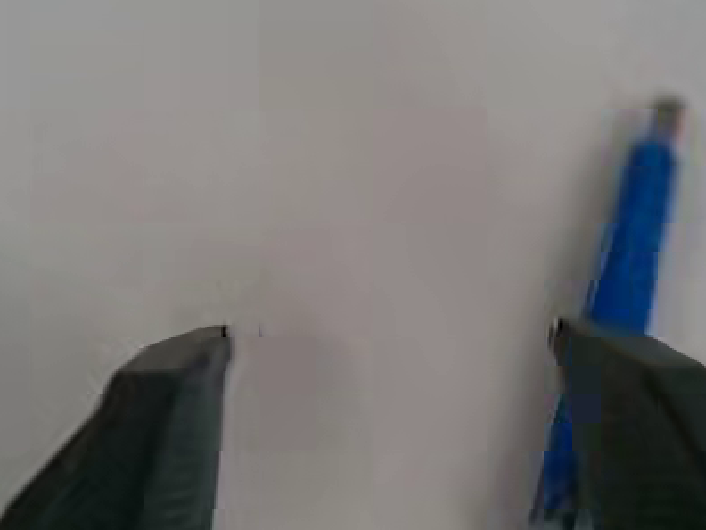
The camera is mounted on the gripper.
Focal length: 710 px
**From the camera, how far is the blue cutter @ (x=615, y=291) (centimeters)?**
Roughly 14.7 cm from the viewpoint.

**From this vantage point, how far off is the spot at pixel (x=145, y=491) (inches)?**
Looks like 2.5 in.

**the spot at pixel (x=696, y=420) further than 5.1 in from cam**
no

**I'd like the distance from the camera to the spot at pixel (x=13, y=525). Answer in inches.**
It's roughly 2.4 in from the lens.

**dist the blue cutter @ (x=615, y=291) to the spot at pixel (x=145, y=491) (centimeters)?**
I get 11.3 cm.

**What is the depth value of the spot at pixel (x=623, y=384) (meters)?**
0.078 m or so.

